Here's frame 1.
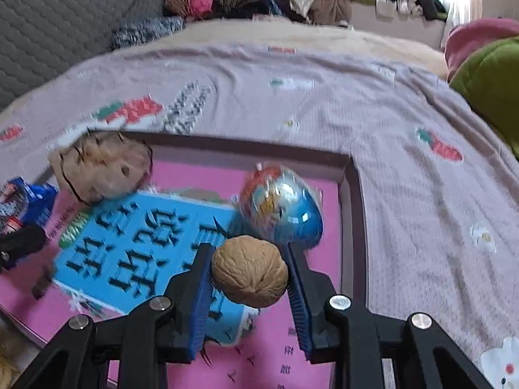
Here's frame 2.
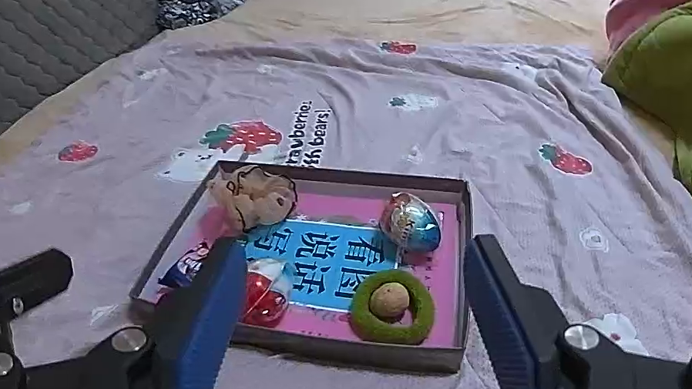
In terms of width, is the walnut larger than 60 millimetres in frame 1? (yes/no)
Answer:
no
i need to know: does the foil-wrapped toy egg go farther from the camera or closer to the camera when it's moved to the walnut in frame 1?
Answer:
closer
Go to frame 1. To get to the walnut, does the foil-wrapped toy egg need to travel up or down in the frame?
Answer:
down
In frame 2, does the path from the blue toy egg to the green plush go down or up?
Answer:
down
